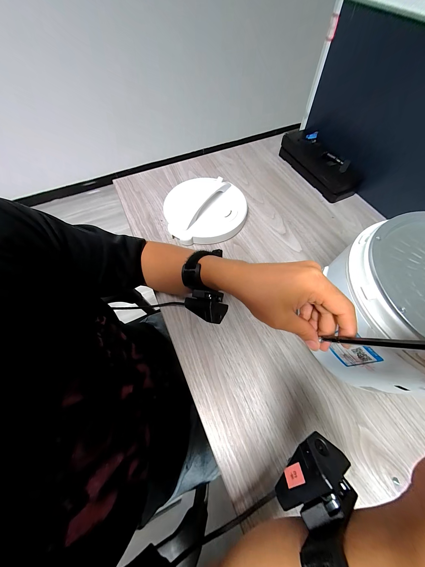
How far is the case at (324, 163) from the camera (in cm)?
52.8
